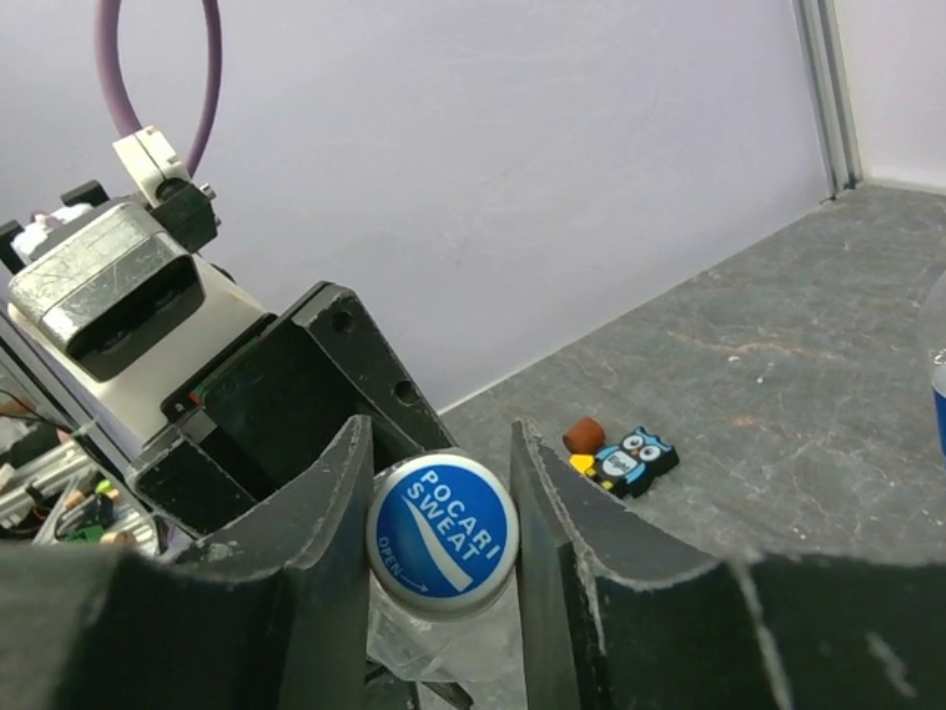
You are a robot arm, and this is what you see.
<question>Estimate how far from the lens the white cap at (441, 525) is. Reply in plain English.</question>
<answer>The depth is 116 millimetres.</answer>
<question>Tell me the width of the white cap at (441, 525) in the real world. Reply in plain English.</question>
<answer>About 19 millimetres, judging by the image.</answer>
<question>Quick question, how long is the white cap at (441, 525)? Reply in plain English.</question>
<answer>My estimate is 29 millimetres.</answer>
